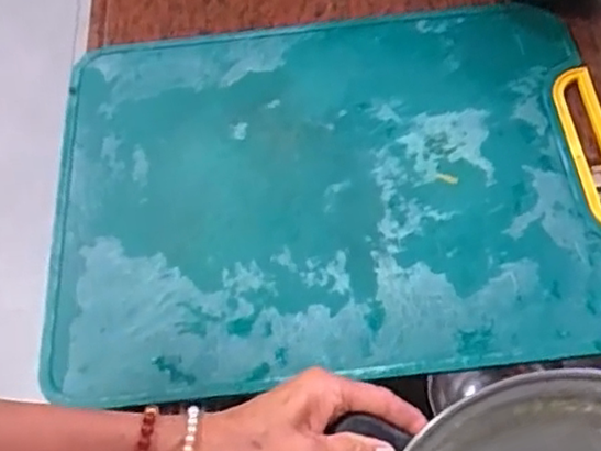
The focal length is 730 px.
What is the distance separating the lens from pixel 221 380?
46.0 centimetres

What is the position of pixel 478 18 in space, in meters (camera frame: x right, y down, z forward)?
(0.146, -0.170, 0.588)

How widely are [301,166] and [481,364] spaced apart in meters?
0.191

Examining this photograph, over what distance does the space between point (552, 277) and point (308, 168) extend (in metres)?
0.186

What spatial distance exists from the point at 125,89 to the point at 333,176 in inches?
7.53

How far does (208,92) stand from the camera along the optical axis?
57.5cm

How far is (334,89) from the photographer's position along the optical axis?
0.559 metres

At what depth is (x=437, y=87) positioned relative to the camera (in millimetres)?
551

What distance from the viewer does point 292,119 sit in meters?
0.554

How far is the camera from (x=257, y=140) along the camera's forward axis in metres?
0.553

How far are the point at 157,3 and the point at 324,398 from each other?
0.412 metres

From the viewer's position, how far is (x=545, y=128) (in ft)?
1.730

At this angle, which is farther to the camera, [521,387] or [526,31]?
[526,31]

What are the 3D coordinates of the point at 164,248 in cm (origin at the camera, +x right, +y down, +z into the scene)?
(-9.4, 1.5, 51.1)

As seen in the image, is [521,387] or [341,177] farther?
[341,177]

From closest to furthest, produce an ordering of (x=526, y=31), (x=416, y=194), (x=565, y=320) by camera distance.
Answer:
1. (x=565, y=320)
2. (x=416, y=194)
3. (x=526, y=31)

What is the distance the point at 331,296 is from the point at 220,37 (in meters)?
0.251

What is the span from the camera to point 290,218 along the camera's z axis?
51.5 centimetres

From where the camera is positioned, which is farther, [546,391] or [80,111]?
[80,111]

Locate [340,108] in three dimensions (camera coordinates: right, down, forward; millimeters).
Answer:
(30, -89, 550)

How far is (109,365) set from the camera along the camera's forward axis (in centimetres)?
47.0

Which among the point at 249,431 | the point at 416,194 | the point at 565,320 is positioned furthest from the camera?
the point at 416,194

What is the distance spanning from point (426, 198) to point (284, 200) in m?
0.101
